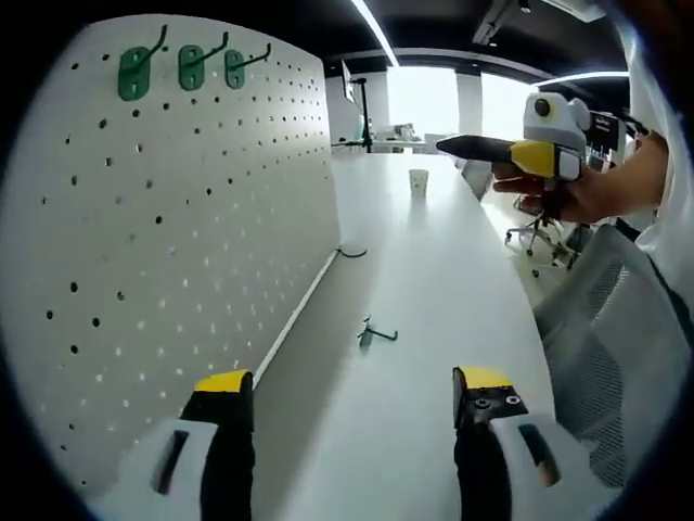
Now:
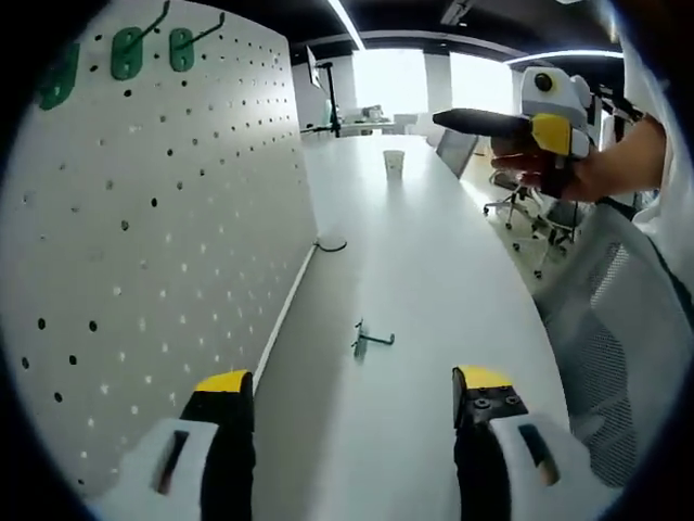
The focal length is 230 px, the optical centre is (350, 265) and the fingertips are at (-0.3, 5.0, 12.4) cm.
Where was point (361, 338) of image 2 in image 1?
[368, 331]
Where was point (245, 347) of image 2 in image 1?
[253, 342]
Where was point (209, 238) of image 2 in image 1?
[231, 239]
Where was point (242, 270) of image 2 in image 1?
[259, 270]
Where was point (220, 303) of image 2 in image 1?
[235, 298]
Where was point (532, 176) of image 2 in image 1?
[534, 199]
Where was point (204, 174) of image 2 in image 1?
[233, 182]
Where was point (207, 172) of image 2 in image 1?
[237, 180]
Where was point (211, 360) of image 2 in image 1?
[221, 349]
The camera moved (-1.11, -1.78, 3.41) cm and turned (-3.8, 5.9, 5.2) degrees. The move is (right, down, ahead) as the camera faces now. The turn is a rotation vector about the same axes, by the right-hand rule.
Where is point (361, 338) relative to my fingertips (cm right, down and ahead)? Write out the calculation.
Same point in image 1: (368, 331)
Lens distortion: small
With the camera's turn undone = (368, 331) rotated by (3.8, -5.9, -5.2) degrees = (349, 314)
Shift in y = 314 − 338 = -24 px
Pixels from centre = 314 − 265 = 49 px
Depth = (focal length × move down − pixels from centre × move ahead) / shift = (230 × (-1.78) − 49 × 3.41) / (-24) = (-409.4 − 167.09) / (-24) = -576.49 / (-24) = 24.0 cm
Right of the camera ≈ 1.2 cm
Down from the camera ≈ 7.9 cm
Offset = (right, down, depth) − fingertips = (1.2, 7.9, 24.0) − (-0.3, 5.0, 12.4) = (1.5, 2.9, 11.6) cm
Between the fingers? no
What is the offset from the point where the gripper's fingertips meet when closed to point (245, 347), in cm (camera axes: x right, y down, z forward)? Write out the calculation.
Same point in image 1: (253, 342)
Lens distortion: too large to triangulate
Depth by eye ≈ 20.2 cm
Right of the camera ≈ -10.5 cm
Down from the camera ≈ 8.2 cm
Offset = (right, down, depth) − fingertips = (-10.5, 8.2, 20.2) − (-0.3, 5.0, 12.4) = (-10.2, 3.2, 7.8) cm
Between the fingers? no
